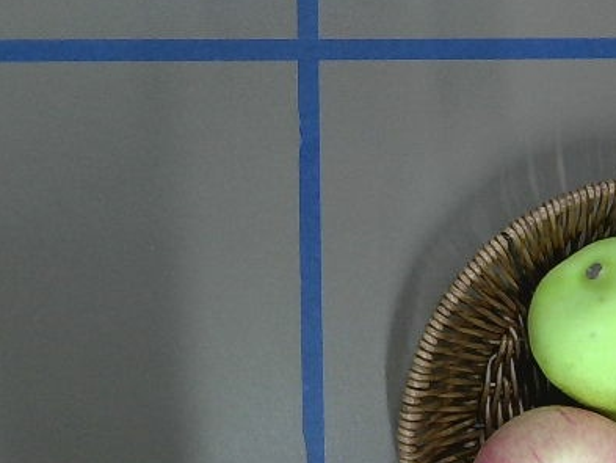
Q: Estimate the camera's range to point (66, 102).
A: 334 millimetres
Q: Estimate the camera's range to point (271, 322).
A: 343 millimetres
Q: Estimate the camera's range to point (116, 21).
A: 332 millimetres
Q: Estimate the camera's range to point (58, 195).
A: 337 millimetres
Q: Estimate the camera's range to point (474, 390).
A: 333 millimetres
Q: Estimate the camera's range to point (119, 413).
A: 344 millimetres
